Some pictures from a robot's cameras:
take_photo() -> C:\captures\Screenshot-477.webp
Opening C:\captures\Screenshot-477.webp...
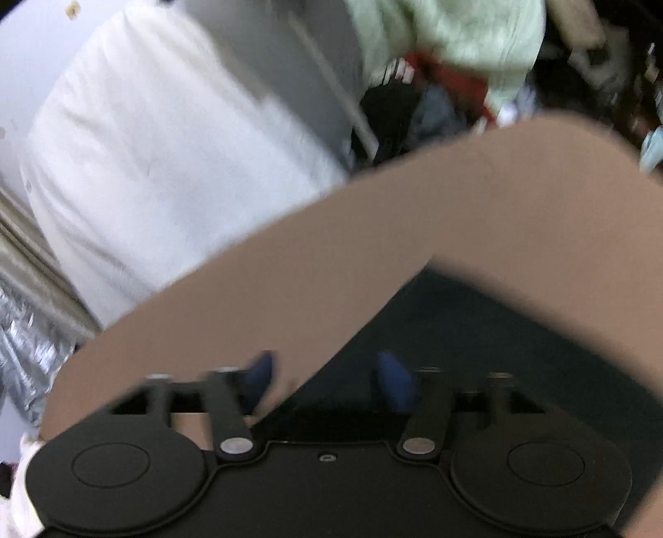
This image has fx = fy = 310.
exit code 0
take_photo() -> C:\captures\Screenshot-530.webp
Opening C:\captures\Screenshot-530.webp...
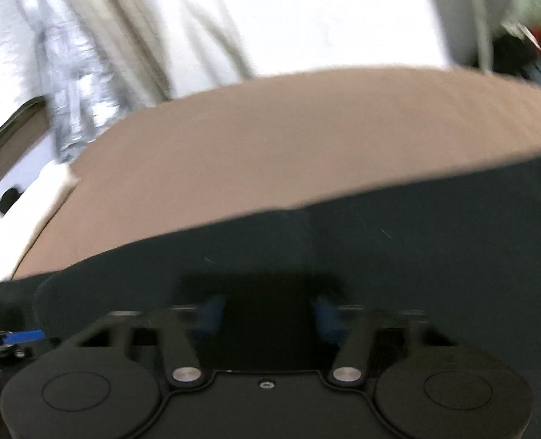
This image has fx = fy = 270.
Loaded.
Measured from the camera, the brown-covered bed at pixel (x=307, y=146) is 25.0cm away.
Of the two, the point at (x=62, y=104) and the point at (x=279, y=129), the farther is the point at (x=62, y=104).
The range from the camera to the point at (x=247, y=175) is 25.1cm.
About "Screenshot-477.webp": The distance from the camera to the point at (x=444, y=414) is 6.9cm.
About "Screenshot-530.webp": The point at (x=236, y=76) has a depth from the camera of 63.8cm.
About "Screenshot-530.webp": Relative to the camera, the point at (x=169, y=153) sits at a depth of 35.6cm.
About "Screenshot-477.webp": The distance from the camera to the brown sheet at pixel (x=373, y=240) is 29.6cm.
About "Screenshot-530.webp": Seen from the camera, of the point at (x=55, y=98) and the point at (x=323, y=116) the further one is the point at (x=55, y=98).
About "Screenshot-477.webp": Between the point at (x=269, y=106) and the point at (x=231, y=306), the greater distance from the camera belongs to the point at (x=269, y=106).
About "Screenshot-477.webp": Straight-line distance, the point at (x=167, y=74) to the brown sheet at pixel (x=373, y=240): 51.8cm.
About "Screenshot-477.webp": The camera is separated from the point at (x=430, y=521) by 3.9cm.
